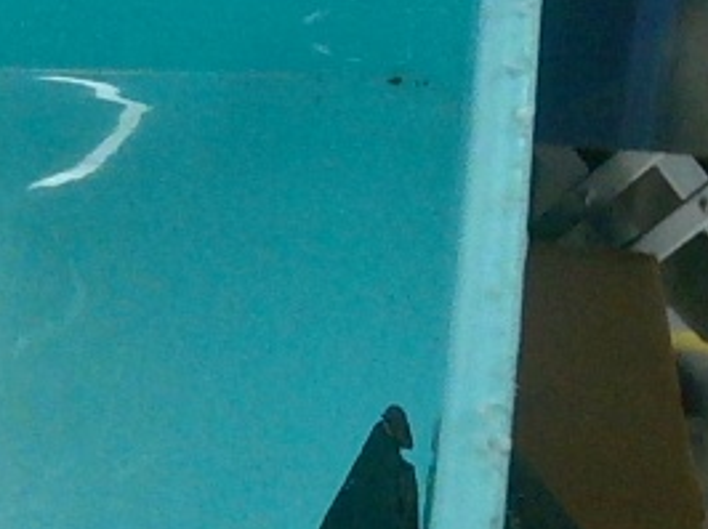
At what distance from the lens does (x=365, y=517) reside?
8.4 centimetres

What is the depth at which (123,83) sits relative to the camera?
182 millimetres

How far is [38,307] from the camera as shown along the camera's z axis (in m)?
0.174

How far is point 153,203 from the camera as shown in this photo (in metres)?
0.177

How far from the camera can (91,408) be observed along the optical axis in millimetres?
169

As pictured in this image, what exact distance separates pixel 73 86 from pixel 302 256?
2.04 inches

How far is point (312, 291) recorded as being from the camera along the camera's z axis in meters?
0.169

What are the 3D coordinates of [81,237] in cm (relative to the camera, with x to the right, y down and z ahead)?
(-4.5, -0.5, 17.7)

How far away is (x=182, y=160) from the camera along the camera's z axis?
178 mm

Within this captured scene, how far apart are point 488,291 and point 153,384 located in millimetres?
104

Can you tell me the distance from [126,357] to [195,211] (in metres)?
0.026

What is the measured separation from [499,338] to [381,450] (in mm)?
21

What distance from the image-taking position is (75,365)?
0.561ft

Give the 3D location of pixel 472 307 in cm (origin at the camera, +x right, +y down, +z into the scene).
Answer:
(0.8, 0.3, 7.6)

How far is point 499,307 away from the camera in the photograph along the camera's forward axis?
0.075m

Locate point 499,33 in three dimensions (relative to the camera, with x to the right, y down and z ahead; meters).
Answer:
(0.009, -0.015, 0.069)
